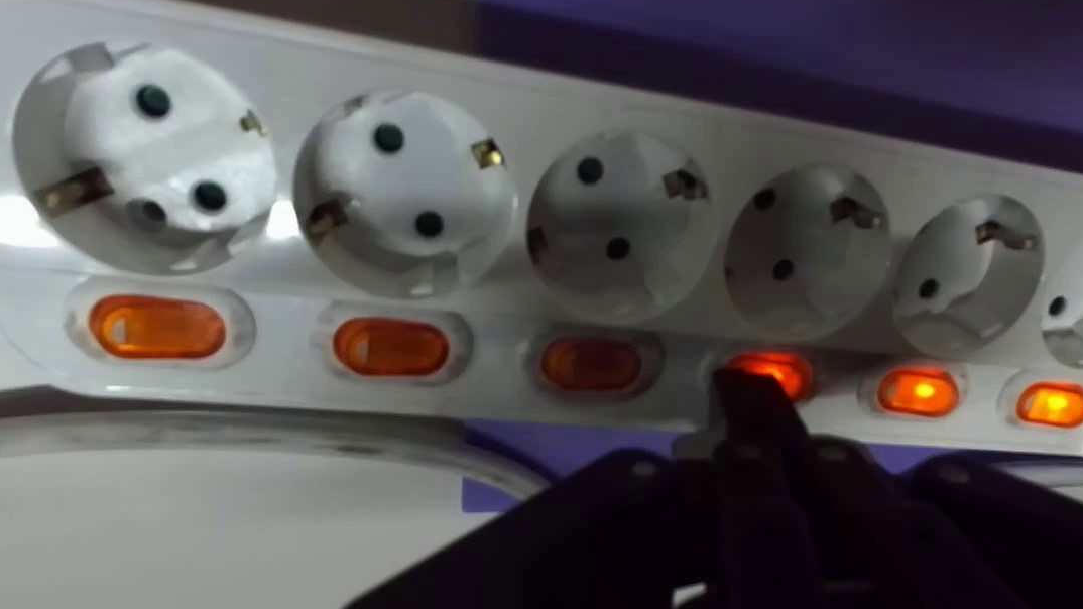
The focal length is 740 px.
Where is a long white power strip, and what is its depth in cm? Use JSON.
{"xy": [323, 181], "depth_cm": 14.4}
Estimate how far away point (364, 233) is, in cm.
15.3
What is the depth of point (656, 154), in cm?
15.8
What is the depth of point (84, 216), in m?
0.13
